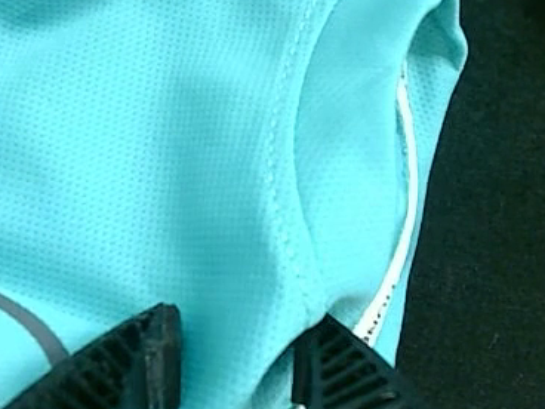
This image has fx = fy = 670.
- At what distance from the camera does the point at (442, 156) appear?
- 186 millimetres
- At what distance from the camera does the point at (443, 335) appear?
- 192 millimetres
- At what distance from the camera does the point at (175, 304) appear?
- 136 millimetres
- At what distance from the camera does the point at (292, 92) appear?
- 134 millimetres
